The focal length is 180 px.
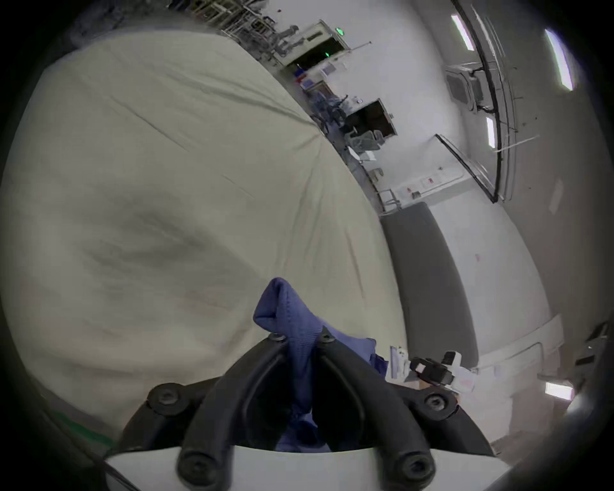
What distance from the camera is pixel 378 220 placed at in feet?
5.512

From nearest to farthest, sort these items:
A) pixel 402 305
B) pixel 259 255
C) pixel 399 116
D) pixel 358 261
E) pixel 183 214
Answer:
pixel 183 214
pixel 259 255
pixel 358 261
pixel 402 305
pixel 399 116

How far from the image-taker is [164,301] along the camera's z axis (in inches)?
6.34

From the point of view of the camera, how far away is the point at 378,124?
18.006 feet

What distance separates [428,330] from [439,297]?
9.99 inches

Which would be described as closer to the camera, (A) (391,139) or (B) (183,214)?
(B) (183,214)

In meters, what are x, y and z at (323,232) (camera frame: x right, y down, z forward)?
(0.050, -0.041, 0.544)

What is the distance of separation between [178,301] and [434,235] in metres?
1.661

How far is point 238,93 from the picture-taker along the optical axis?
41.4cm

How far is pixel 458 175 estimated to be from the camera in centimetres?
562.8

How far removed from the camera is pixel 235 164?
328 mm

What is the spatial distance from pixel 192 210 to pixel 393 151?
808.0 centimetres

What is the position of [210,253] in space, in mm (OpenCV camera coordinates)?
(-136, 10, 233)

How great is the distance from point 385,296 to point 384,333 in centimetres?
23.0

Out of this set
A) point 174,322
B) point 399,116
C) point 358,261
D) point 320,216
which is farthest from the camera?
point 399,116

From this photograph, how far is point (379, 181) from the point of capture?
752.5 cm

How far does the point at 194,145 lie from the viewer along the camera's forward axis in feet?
0.831

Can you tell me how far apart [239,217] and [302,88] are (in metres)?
6.451

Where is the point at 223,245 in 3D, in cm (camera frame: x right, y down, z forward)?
(-12.6, -0.1, 25.5)

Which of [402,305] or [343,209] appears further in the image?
[402,305]

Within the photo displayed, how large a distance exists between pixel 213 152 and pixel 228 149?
4.4cm

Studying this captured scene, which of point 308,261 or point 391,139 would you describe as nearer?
point 308,261

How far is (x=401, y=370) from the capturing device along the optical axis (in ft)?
2.336
